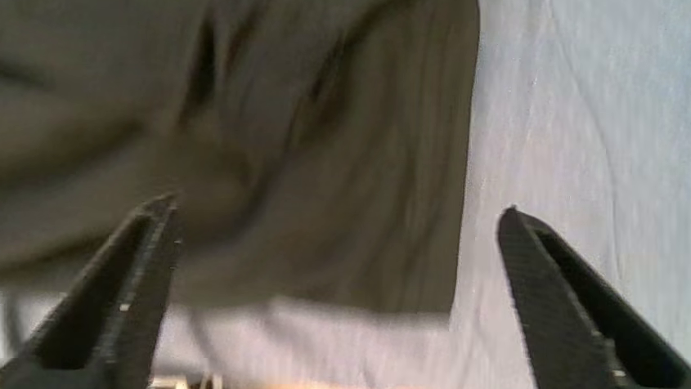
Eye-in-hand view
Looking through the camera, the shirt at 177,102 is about 17 centimetres away.
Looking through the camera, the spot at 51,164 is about 18 centimetres away.
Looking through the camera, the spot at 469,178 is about 20 centimetres away.
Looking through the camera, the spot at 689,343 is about 24 centimetres away.
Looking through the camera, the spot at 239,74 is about 17 centimetres away.
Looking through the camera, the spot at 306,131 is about 18 centimetres away.
